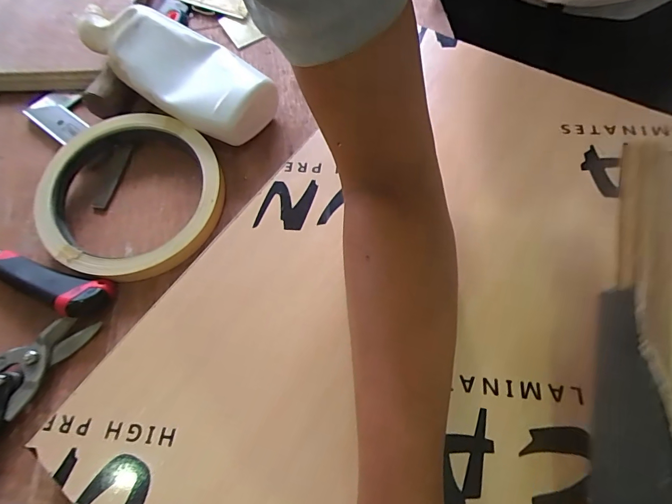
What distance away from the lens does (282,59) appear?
48.4cm

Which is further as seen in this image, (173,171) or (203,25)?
(203,25)

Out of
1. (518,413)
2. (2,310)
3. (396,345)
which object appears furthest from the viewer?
(2,310)

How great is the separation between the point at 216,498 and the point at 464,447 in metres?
0.18

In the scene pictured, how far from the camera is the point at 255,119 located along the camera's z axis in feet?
1.35

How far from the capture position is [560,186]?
1.176 feet

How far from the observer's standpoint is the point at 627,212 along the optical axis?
21.8 cm

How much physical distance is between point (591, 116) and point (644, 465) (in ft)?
1.08

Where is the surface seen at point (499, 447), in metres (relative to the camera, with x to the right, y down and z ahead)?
(0.115, 0.138, 0.268)

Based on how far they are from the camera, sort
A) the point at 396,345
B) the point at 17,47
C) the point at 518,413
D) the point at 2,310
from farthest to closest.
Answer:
the point at 17,47 > the point at 2,310 > the point at 518,413 > the point at 396,345

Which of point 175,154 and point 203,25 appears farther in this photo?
point 203,25

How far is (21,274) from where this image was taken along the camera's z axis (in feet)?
1.15

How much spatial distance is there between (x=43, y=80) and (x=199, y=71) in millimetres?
222

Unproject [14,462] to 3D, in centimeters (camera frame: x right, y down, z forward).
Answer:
(-26.9, 17.6, 31.8)

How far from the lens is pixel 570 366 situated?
0.29 metres

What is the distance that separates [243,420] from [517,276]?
0.819ft

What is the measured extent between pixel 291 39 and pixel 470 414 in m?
0.28

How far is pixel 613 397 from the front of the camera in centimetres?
21.0

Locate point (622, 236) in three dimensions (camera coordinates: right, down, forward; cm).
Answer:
(16.4, -0.9, 21.8)

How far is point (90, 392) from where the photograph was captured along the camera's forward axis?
30.2 cm

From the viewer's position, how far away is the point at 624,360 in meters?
0.21

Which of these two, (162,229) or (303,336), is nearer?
(303,336)

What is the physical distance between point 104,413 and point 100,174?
0.26 meters
